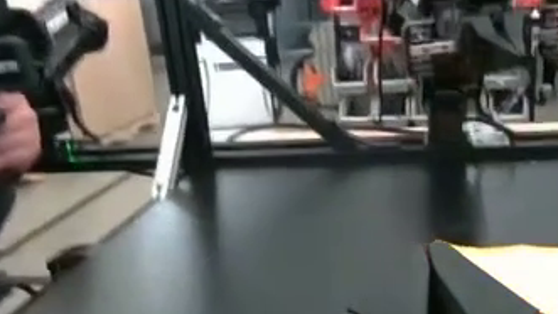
what is distance of point <88, 294> to the camera
498 mm
What's the distance to point <413, 194> from the camera position?
614 mm
How far from point <250, 113> is point <88, 294>?
3190 mm
Checking: how far is point <309, 146> from my camera right now?
795 mm
How distant is point <378, 151> from point <555, 154>?
238 mm
Is it point <555, 154> or point <250, 113> that's closer to the camera?
Point <555, 154>
Between point <378, 151> and point <127, 51>, which is at greater depth?
Point <127, 51>
